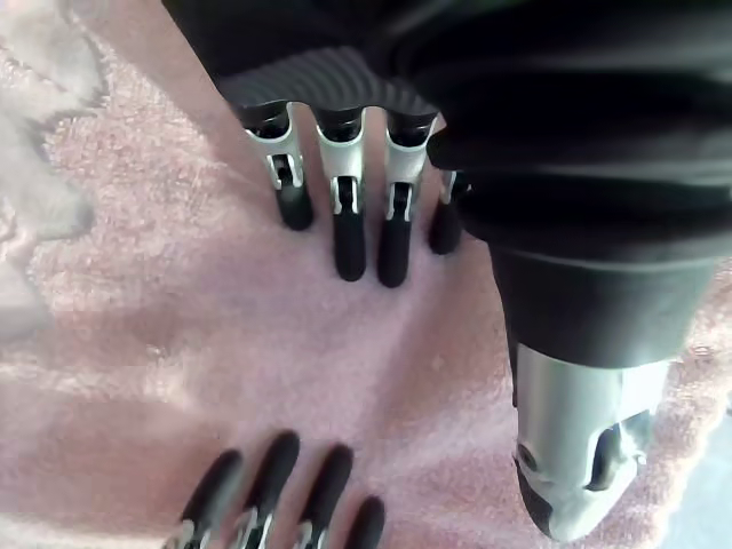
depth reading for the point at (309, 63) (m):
0.075
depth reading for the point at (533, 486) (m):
0.104
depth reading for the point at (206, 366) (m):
0.196
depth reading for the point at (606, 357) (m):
0.062
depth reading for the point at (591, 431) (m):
0.077
